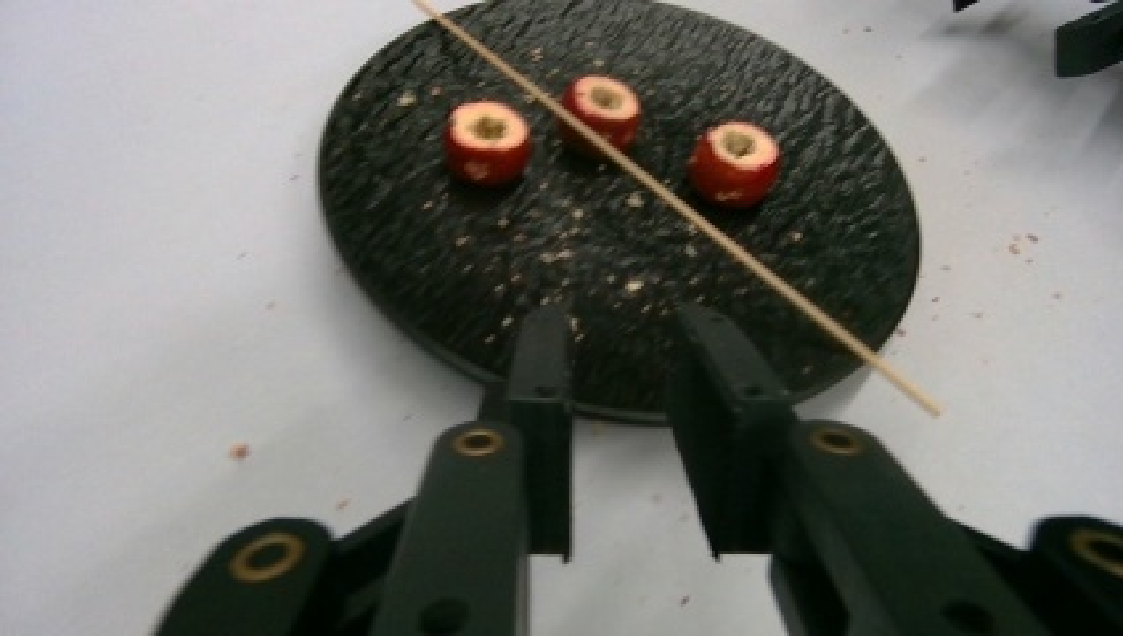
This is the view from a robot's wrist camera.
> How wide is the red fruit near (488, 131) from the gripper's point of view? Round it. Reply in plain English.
Something like 3 centimeters.
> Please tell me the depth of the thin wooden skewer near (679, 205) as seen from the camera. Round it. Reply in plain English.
Maybe 21 centimeters.
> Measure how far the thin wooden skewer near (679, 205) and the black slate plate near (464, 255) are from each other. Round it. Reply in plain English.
About 8 centimeters.
